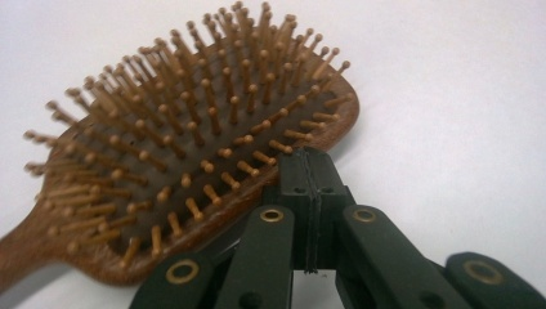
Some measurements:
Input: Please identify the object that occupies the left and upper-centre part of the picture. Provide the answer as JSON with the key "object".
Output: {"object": "hairbrush"}
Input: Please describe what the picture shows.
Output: A brown paddle hairbrush with many ball-tipped bristles lies on a white surface, with a dark robotic gripper positioned in front of it.
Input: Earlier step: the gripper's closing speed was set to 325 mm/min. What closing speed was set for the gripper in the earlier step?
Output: The gripper's closing speed was set to 325 mm/min.
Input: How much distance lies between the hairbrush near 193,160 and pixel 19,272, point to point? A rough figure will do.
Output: 64 millimetres
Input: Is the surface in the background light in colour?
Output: Yes, the surface in the background is light in colour.
